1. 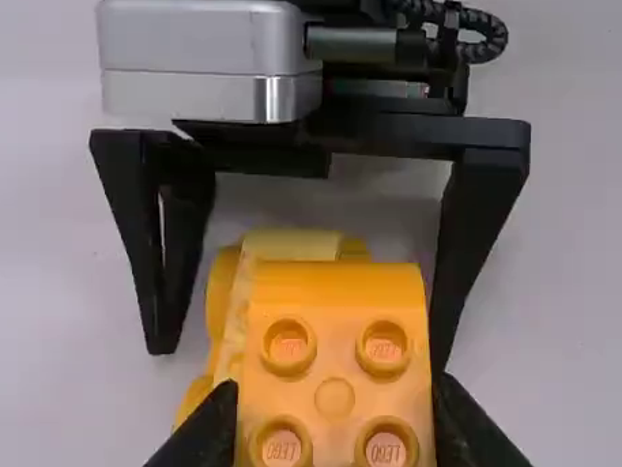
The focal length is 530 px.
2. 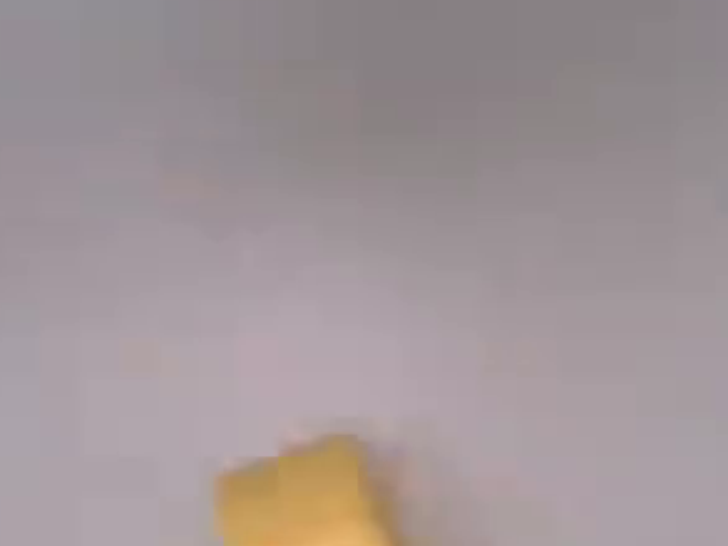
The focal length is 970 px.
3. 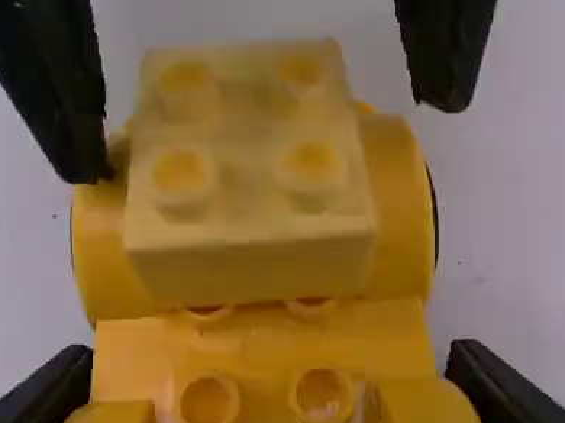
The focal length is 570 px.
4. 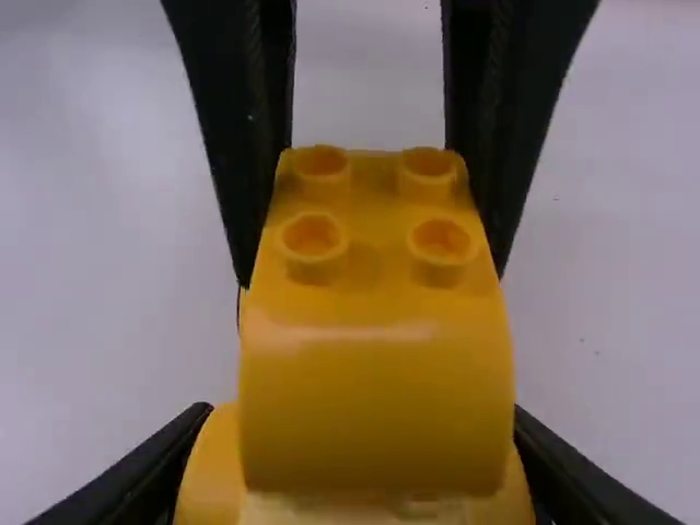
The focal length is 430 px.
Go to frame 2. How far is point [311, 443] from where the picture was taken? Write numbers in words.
twenty-one centimetres
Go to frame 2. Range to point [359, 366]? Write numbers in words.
twenty centimetres
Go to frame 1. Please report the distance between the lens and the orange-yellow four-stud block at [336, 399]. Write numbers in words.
nine centimetres
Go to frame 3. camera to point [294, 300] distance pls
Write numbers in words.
nine centimetres
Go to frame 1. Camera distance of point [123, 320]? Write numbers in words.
twenty-one centimetres
